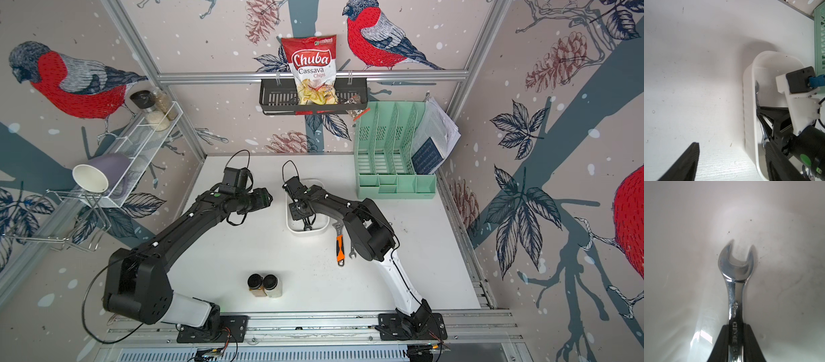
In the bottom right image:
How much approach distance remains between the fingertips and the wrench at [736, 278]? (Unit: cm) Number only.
1.8
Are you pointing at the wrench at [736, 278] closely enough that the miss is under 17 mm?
No
